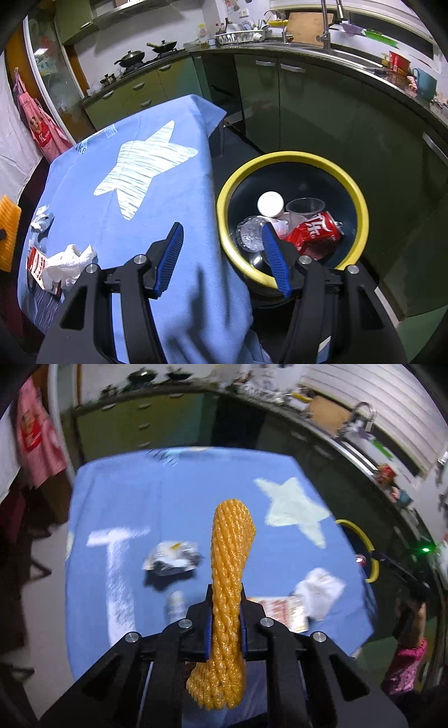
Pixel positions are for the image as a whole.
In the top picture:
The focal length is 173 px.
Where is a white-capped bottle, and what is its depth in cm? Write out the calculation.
Location: (270, 204)
Opposite edges: (256, 204), (284, 204)
Size in the image = 284 − 256 = 28 px
Actual size ≈ 4.9 cm
Distance from the camera = focal length × actual size / size in the image = 173 × 4.9 / 28 = 30.3 cm
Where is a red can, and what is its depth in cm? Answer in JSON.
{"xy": [316, 232], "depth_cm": 22.3}
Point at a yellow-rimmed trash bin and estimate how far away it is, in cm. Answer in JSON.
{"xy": [361, 201], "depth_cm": 19.6}
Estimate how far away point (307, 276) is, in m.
0.06
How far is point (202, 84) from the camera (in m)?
1.59
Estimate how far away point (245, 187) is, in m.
0.29
